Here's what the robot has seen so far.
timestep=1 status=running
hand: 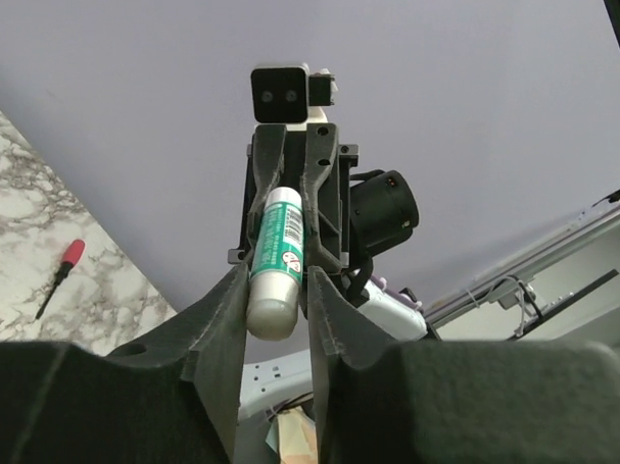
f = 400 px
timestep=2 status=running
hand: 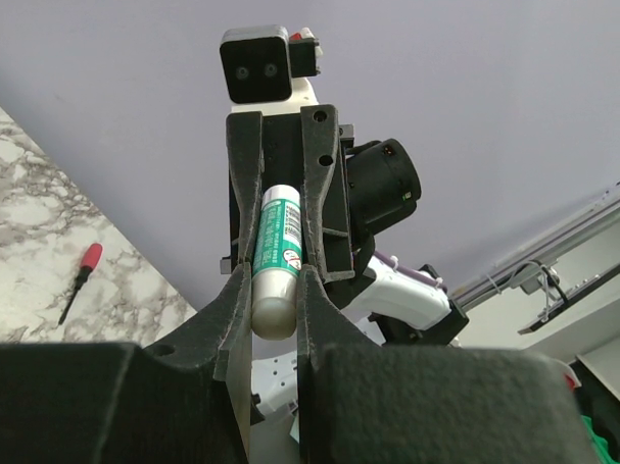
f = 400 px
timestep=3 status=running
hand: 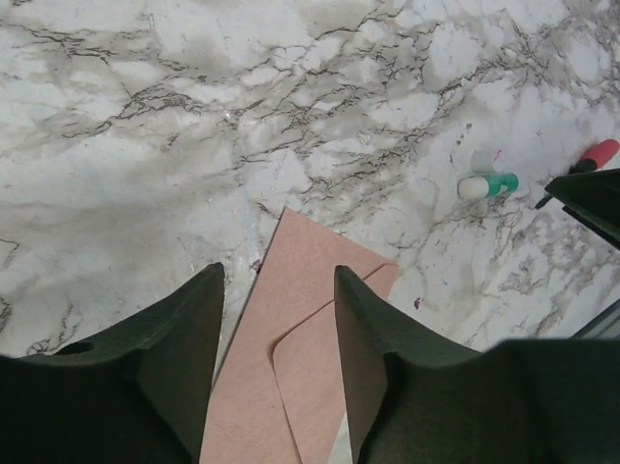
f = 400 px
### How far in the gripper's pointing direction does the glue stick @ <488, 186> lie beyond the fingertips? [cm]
15.5 cm

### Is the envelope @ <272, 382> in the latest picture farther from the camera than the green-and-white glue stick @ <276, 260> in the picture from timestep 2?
yes

